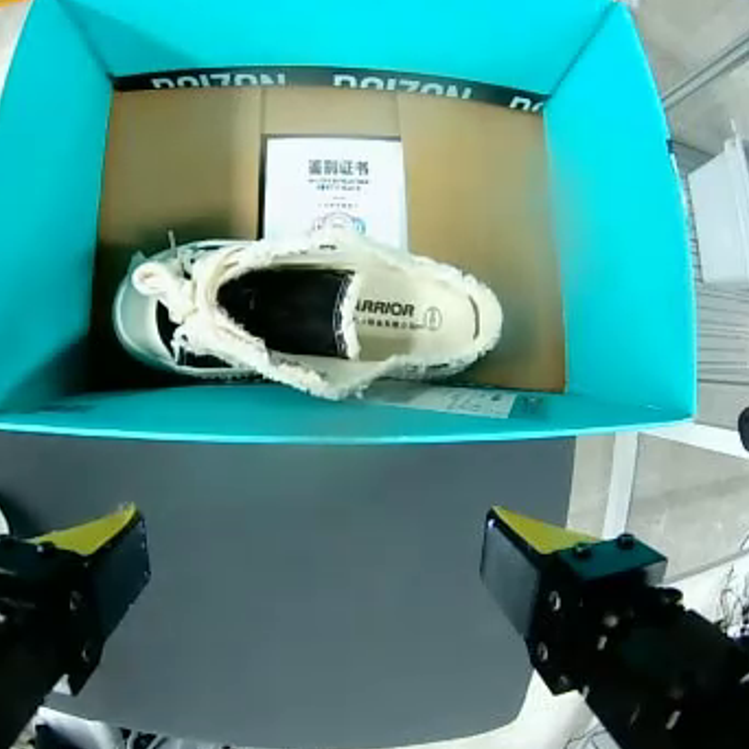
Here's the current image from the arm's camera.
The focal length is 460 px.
Quick check: the shoe located at (331, 312) wider than 15 cm? (yes/no)
=> no
